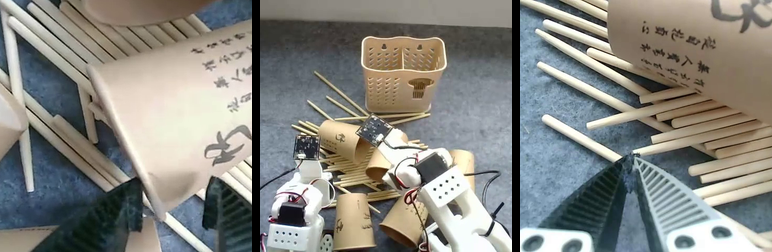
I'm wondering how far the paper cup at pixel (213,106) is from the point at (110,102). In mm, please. 42 millimeters
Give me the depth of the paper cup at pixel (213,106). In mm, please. 130 millimeters
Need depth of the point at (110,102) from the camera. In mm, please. 124 millimeters
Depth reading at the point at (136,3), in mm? 174 millimeters
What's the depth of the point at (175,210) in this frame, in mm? 198 millimeters
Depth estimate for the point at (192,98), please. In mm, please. 128 millimeters
